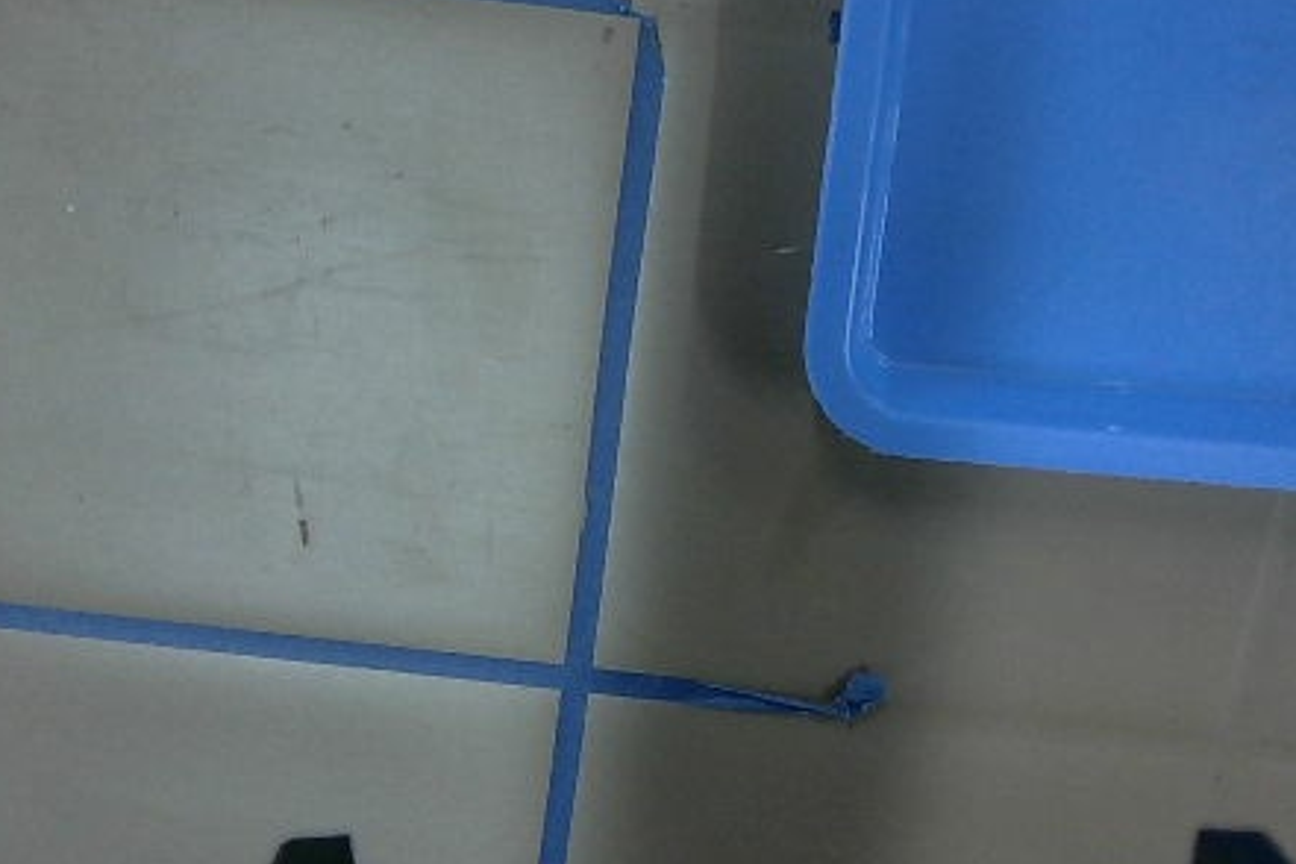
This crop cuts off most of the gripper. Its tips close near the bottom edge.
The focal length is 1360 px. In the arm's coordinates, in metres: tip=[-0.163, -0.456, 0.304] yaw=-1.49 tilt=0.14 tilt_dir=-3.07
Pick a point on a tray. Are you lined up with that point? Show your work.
Tray: pixel (1226, 57)
Spot straight below the gripper: (711, 303)
Error right in the picture ≈ 0.167 m
Error up in the picture ≈ 0.080 m
Picture right, in the arm's axes = (cos(yaw), sin(yaw)) = (cos(-1.49), sin(-1.49)) = (0.081, -0.997)
Picture up, in the arm's axes = (-sin(yaw), cos(yaw)) = (0.997, 0.081)
Move = error right × picture right + error up × picture up = 0.167 × (0.081, -0.997) + 0.080 × (0.997, 0.081) = (0.093, -0.160) m
New position = tip + move = (-0.163, -0.456) + (0.093, -0.160) = (-0.070, -0.616) m
Distance to move = √(0.093² + (-0.160)²) = 0.185 m
Lined up (within 0.02 m)? 0.185 ≥ 0.02, so no
